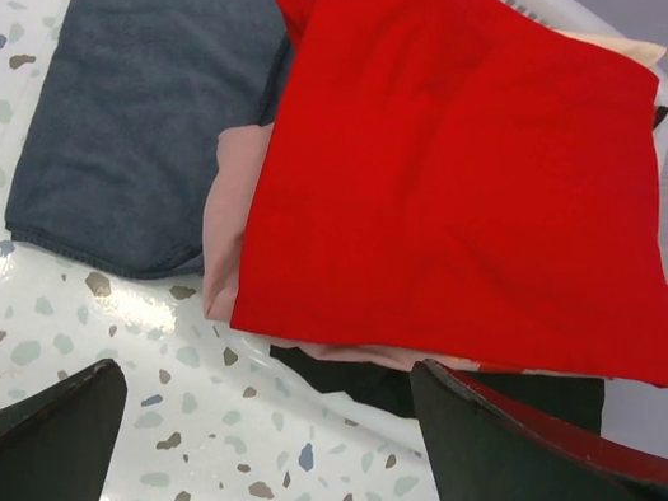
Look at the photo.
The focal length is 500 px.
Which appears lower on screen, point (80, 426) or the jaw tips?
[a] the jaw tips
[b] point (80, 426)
[b]
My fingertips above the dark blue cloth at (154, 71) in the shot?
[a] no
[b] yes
[a]
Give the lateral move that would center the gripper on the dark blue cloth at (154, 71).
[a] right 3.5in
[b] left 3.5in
[b]
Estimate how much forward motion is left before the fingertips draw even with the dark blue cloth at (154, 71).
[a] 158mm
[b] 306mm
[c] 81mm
[b]
